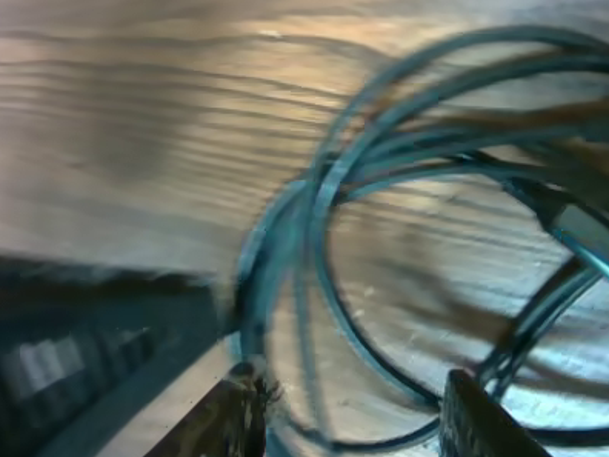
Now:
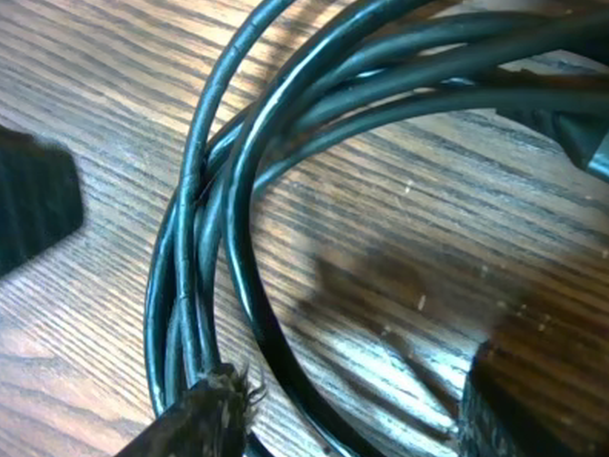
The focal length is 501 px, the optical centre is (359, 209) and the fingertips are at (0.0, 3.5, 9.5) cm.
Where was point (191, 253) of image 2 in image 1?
[251, 291]
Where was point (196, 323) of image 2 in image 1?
[244, 345]
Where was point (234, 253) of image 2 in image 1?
[296, 281]
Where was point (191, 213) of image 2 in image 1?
[251, 270]
